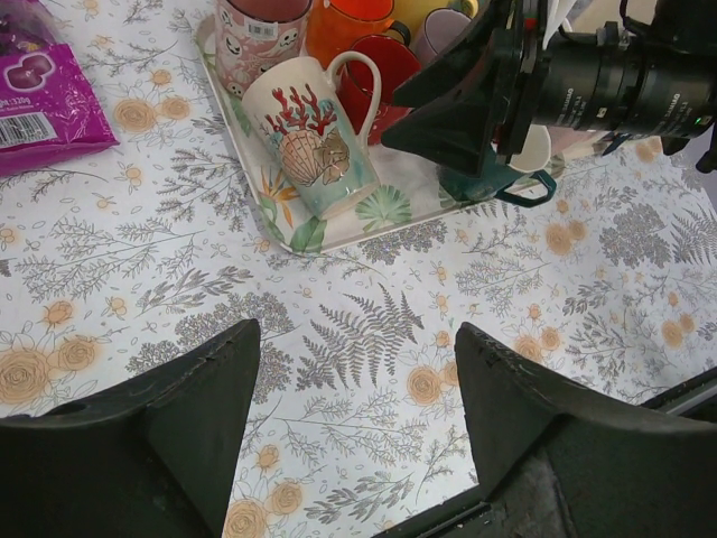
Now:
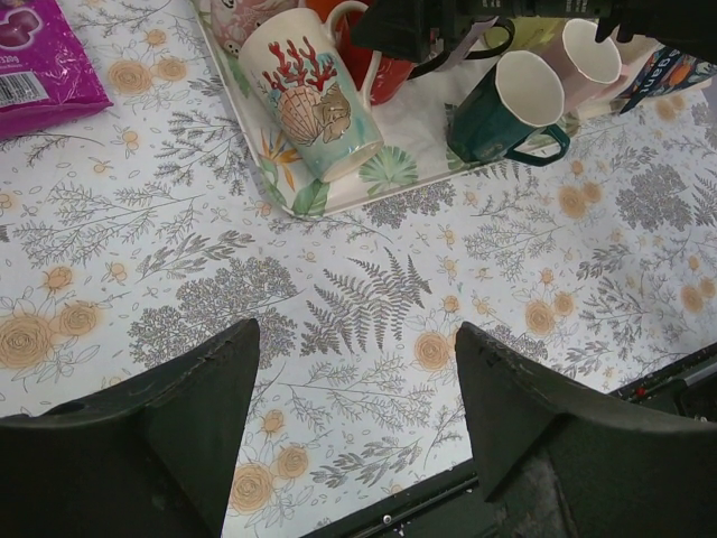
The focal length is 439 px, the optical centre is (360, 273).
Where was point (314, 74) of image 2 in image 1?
[315, 119]
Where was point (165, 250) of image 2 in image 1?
[165, 285]
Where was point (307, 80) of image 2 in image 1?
[308, 124]
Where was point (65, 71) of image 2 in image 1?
[74, 111]
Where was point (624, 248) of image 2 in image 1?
[608, 284]
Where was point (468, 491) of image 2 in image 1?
[459, 526]
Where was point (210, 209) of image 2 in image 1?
[209, 244]
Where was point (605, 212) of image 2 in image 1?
[589, 249]
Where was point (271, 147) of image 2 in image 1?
[271, 185]
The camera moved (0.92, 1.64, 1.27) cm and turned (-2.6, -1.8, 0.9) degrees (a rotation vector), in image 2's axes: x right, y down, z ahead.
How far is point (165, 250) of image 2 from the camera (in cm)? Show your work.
Match in image 1: (165, 285)
Lens distortion: small
With the camera's turn undone = (165, 285) rotated by (2.6, 1.8, -0.9) degrees = (181, 268)
Parallax in y = 268 − 250 = 18 px
Pixels from centre = 268 − 273 = -5 px
Depth = (focal length × move down − pixels from centre × move ahead) / parallax = (439 × 1.64 − (-5) × 1.27) / 18 = (719.96 − (-6.35)) / 18 = 726.31 / 18 = 40.4 cm
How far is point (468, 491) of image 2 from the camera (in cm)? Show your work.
Match in image 1: (459, 526)
Lens distortion: small
With the camera's turn undone = (459, 526) rotated by (2.6, 1.8, -0.9) degrees = (475, 500)
Parallax in y = 500 − 491 = 9 px, too small to triangulate
Depth by eye ≈ 43.1 cm
